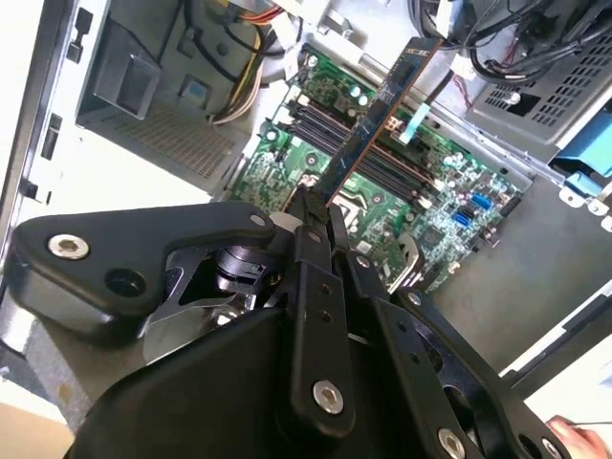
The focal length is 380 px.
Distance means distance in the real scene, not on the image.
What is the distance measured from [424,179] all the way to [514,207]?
10.0 centimetres

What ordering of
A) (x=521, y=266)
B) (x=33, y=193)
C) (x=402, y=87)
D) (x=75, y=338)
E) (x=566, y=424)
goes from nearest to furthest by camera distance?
(x=75, y=338)
(x=402, y=87)
(x=33, y=193)
(x=521, y=266)
(x=566, y=424)

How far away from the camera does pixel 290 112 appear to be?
0.33 metres

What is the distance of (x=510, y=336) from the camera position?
0.31 m

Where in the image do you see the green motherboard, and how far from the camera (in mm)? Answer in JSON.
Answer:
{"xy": [277, 158], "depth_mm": 349}

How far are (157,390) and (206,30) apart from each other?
329 mm

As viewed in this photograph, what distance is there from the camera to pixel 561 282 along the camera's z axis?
0.938 feet

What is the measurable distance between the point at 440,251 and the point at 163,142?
29.0 centimetres

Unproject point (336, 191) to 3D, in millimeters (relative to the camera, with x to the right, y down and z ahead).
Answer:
(13, -15, 156)

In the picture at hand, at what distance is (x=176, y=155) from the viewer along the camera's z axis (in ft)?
0.78

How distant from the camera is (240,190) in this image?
14.61 inches

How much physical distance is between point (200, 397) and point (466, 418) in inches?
2.59

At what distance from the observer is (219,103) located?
1.123 feet

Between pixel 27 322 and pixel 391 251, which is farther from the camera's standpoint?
pixel 391 251

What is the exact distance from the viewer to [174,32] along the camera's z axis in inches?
12.44

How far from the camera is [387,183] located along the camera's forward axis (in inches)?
14.09

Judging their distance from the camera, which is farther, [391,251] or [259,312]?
[391,251]

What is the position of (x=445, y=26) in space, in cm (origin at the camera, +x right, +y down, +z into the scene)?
(10.5, -15.2, 28.0)
